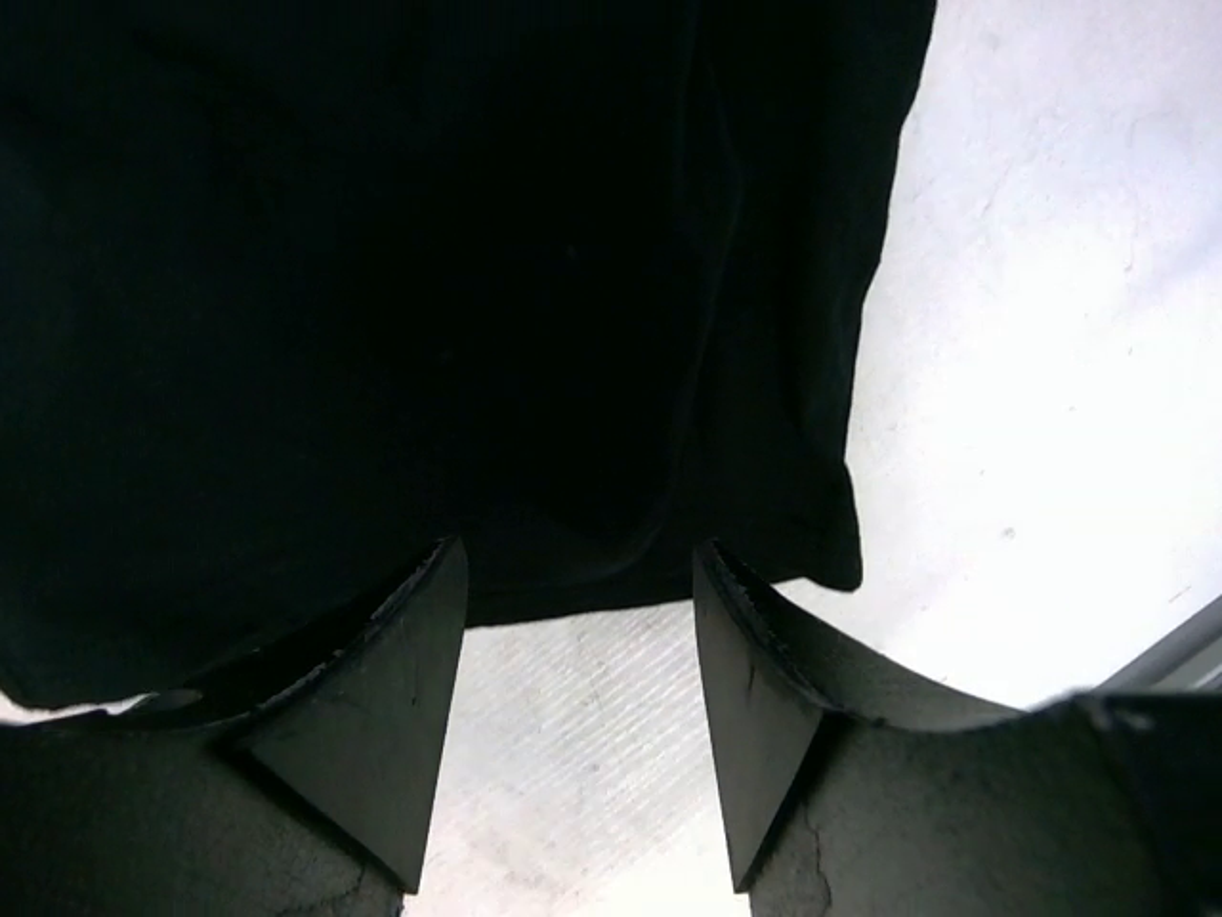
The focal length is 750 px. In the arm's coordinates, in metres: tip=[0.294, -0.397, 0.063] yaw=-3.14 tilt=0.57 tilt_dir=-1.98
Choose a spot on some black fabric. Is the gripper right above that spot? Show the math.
Black fabric: at (371, 277)
Spot straight below the gripper: (552, 488)
Gap right in the picture: about -0.037 m
Gap up in the picture: about 0.050 m
Picture right, in the arm's axes = (cos(yaw), sin(yaw)) = (cos(-3.14), sin(-3.14)) = (-1.000, -0.002)
Picture up, in the arm's axes = (-sin(yaw), cos(yaw)) = (0.002, -1.000)
Move = gap right * picture right + gap up * picture up = -0.037 * (-1.000, -0.002) + 0.050 * (0.002, -1.000) = (0.037, -0.050) m
Target = tip + move = (0.294, -0.397) + (0.037, -0.050) = (0.331, -0.447) m
Distance to move = sqrt(0.037^2 + (-0.050)^2) = 0.062 m
Lined up (within 0.02 m)? 0.062 >= 0.02, so no
